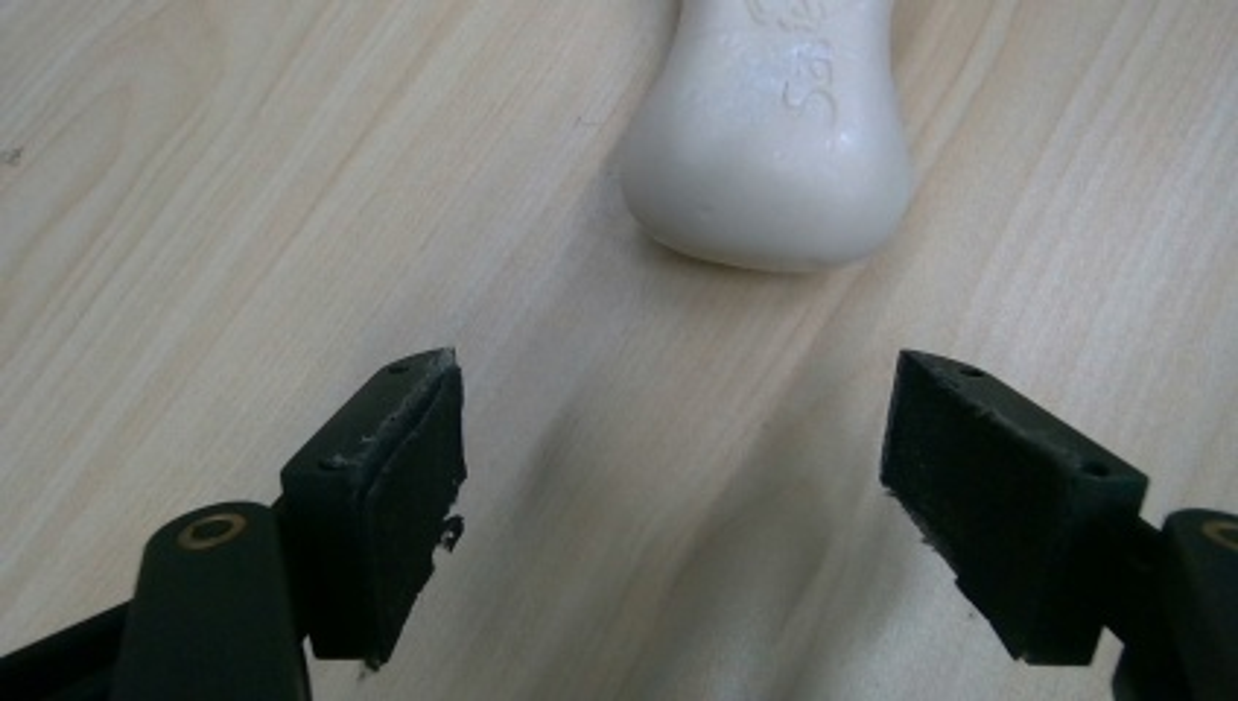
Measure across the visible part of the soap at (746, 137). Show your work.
Real size ≈ 4.9 cm
Edge pixels: (623, 137), (903, 137)
Apparent size = 903 - 623 = 280 px
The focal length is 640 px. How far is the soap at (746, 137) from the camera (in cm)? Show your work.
Depth = focal length * real size / apparent size = 640 * 4.9 / 280 = 11.2 cm
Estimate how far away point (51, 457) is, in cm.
13.7
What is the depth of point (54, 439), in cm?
13.8
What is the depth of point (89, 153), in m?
0.151
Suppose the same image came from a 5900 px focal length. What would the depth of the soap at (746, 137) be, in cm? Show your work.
Depth = focal length * real size / apparent size = 5900 * 4.9 / 280 = 103.3 cm
